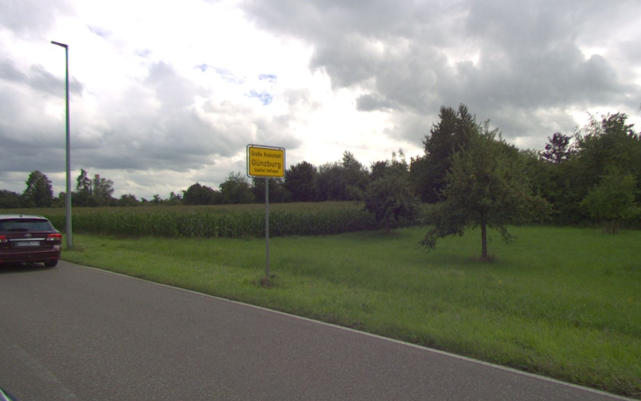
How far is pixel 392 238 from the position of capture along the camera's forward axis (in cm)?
3015

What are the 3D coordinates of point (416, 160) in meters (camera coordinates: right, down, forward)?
(12.92, -5.26, 55.87)

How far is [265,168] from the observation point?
30.0 feet

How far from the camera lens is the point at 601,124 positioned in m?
42.2

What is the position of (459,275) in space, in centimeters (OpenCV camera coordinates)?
(388, 202, 1147)

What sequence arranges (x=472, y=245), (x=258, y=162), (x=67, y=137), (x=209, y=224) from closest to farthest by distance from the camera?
(x=258, y=162)
(x=67, y=137)
(x=472, y=245)
(x=209, y=224)

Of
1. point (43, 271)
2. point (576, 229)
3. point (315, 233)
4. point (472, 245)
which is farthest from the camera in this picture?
point (576, 229)

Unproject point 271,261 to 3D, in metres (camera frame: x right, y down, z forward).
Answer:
(-1.47, 1.79, 12.84)

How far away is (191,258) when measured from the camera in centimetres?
1468

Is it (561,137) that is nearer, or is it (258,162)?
(258,162)

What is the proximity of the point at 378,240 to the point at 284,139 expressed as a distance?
21.2 metres

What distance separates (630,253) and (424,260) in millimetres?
9937

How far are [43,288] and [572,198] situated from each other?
43.1 meters

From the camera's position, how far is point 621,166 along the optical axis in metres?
36.8

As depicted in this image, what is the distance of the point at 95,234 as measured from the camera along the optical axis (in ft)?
105

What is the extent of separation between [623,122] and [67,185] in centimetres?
4867

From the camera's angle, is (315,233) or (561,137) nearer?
(315,233)

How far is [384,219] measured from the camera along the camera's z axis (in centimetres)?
3425

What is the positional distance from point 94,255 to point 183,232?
10152 millimetres

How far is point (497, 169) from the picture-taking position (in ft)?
49.7

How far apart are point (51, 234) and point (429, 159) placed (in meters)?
49.7

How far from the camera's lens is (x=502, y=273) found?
12610 mm

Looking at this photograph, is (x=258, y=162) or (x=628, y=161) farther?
(x=628, y=161)
